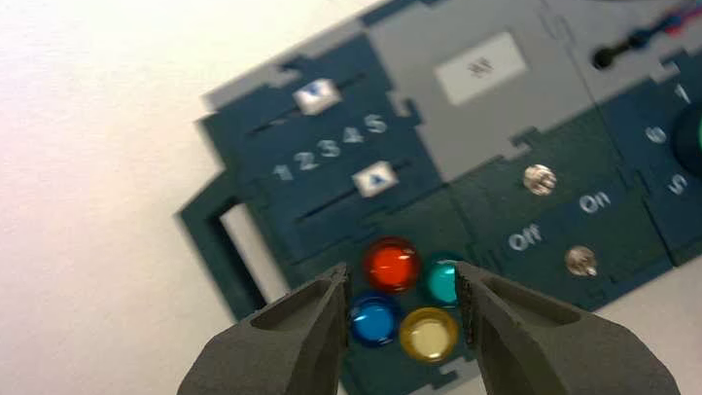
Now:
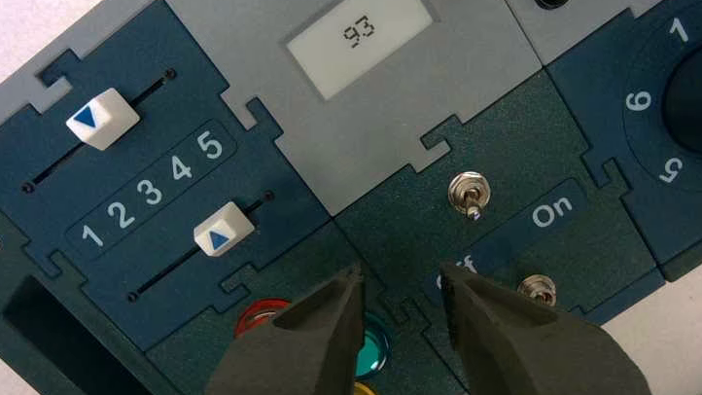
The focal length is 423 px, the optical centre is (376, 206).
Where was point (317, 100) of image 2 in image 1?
[448, 105]
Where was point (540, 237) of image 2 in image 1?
[584, 218]
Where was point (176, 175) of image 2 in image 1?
[346, 140]
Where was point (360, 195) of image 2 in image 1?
[466, 171]
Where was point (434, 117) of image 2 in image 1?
[520, 126]
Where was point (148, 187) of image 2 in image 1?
[326, 145]
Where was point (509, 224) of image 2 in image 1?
[564, 205]
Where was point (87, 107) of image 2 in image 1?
[316, 84]
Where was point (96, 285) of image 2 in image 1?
[276, 208]
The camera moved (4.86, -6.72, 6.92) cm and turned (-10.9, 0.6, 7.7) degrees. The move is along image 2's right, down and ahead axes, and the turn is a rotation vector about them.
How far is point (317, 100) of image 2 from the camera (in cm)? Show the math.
Same point in image 1: (448, 105)
Lens distortion: small
Corrected for the turn = (448, 105) rotated by (10.9, -0.6, -7.7) degrees = (428, 6)
Disparity in x = 428 - 317 = 111 px
Pixels from centre = 428 - 376 = 52 px
Depth = (focal length * move right - pixels from centre * move ahead) / disparity = (423 * 4.86 - 52 * 6.92) / 111 = (2055.78 - 359.84) / 111 = 1695.94 / 111 = 15.3 cm
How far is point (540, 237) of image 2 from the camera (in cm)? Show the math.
Same point in image 1: (584, 218)
Lens distortion: small
Corrected for the turn = (584, 218) rotated by (10.9, -0.6, -7.7) degrees = (577, 109)
Disparity in y = 109 - 237 = -128 px
Pixels from centre = 109 - 206 = -97 px
Depth = (focal length * move down - pixels from centre * move ahead) / disparity = (423 * (-6.72) - (-97) * 6.92) / (-128) = (-2842.56 - (-671.24)) / (-128) = -2171.32 / (-128) = 17.0 cm
